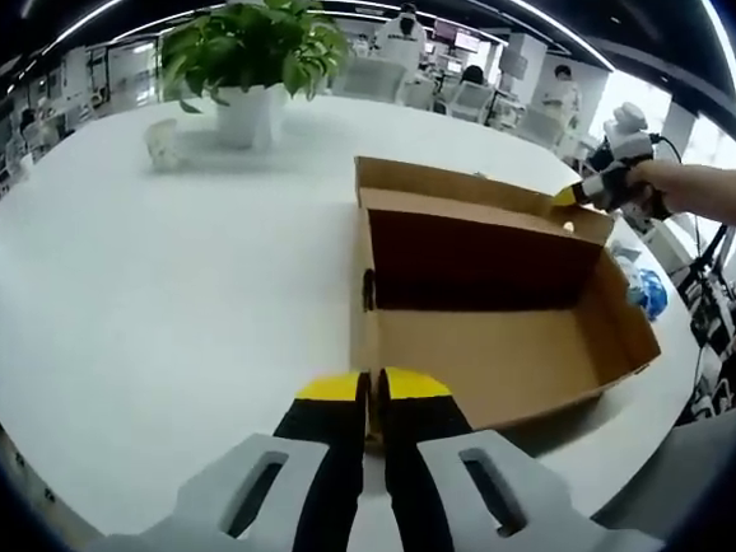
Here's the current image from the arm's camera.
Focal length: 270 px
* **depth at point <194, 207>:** 30.2 centimetres.
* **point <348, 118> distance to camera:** 64.6 centimetres.
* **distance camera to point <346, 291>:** 25.5 centimetres.
